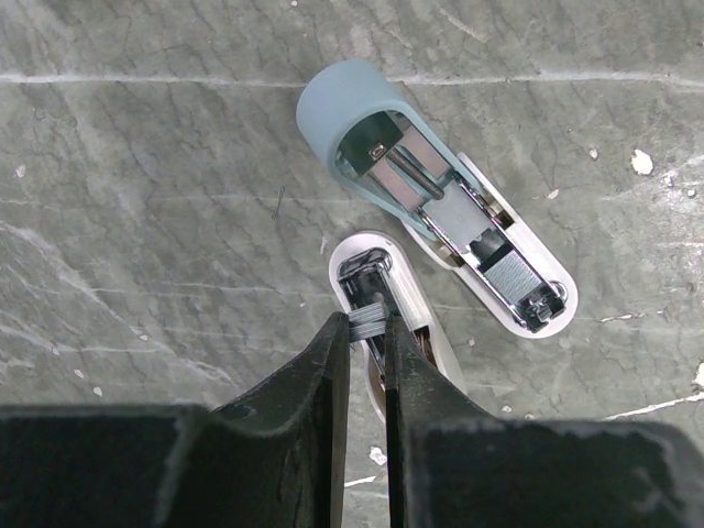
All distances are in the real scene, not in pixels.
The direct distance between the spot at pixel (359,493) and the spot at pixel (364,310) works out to 9.1 centimeters.
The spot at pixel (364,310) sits 14.6 centimeters from the camera.
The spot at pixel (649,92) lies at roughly 13.9 centimeters from the camera.
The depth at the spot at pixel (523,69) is 14.6 centimeters.
